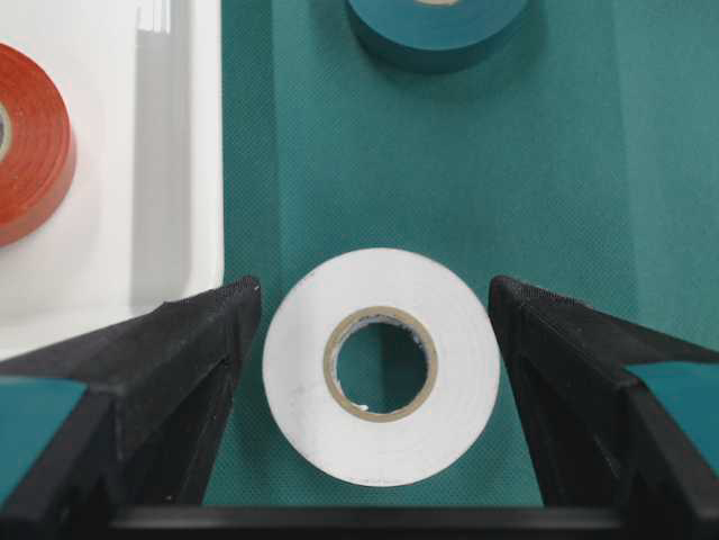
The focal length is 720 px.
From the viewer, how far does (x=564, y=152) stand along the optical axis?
26.1 cm

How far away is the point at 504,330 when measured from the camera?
0.495 feet

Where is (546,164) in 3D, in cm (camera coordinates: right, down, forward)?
(7.2, -3.6, 26.0)

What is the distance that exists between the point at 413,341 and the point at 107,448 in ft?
0.545

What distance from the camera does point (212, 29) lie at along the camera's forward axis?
0.232 meters

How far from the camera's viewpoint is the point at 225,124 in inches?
10.56

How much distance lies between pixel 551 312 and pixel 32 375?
0.288 feet

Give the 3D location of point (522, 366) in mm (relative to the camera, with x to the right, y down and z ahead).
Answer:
(35, 20, 143)

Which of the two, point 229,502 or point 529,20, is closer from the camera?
point 229,502

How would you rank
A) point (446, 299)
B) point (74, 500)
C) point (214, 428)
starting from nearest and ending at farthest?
point (74, 500) → point (214, 428) → point (446, 299)

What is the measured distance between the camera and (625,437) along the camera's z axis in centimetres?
9.7

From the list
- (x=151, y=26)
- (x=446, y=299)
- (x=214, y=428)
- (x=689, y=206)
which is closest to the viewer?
(x=214, y=428)

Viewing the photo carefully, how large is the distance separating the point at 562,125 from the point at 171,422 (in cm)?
18.9

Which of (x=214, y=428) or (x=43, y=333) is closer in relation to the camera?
(x=214, y=428)

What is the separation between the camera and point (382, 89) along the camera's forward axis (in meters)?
0.269

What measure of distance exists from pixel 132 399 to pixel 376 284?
144 mm

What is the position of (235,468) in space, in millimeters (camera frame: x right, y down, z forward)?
(-37, 68, 239)

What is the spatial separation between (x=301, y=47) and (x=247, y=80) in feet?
0.080

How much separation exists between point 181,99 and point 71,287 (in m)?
0.080

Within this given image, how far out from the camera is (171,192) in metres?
0.261

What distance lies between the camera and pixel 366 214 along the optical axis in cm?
25.8

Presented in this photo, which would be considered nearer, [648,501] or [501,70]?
[648,501]

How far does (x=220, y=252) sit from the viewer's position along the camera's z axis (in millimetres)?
215
